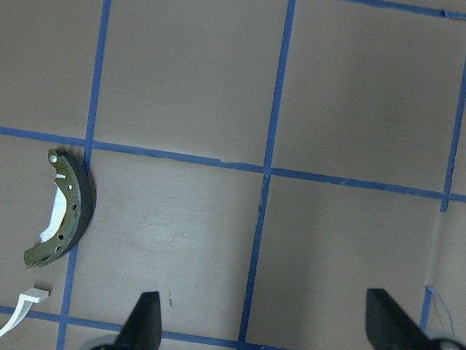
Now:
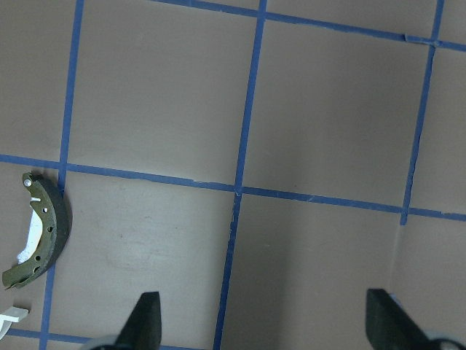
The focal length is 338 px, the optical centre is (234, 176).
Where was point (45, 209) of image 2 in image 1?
[70, 186]
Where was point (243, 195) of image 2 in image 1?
[272, 176]
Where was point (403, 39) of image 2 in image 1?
[443, 15]
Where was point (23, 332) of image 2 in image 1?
[43, 314]
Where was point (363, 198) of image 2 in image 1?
[400, 182]
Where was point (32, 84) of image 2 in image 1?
[61, 61]
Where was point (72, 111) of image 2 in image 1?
[100, 88]
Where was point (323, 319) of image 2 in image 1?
[356, 311]
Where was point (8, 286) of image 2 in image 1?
[29, 265]
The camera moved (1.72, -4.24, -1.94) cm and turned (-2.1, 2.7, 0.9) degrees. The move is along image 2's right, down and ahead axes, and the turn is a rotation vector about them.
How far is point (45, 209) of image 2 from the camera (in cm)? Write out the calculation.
Same point in image 1: (70, 186)
Lens distortion: small
With the camera's turn undone = (70, 186) rotated by (2.1, -2.7, -0.9) degrees = (50, 176)
Parallax in y = 176 - 209 = -33 px
Pixels from centre = 176 - 176 = 0 px
Depth = (focal length · move down - pixels from centre · move ahead) / parallax = (338 · (-4.24) - 0 · (-1.94)) / (-33) = (-1433.12 - 0) / (-33) = -1433.12 / (-33) = 43.4 cm
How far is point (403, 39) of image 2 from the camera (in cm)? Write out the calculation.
Same point in image 1: (443, 15)
Lens distortion: small
With the camera's turn undone = (443, 15) rotated by (2.1, -2.7, -0.9) degrees = (423, 1)
Parallax in y = 1 - 39 = -38 px
Pixels from centre = 1 - 176 = -175 px
Depth = (focal length · move down - pixels from centre · move ahead) / parallax = (338 · (-4.24) - (-175) · (-1.94)) / (-38) = (-1433.12 - 339.5) / (-38) = -1772.62 / (-38) = 46.6 cm
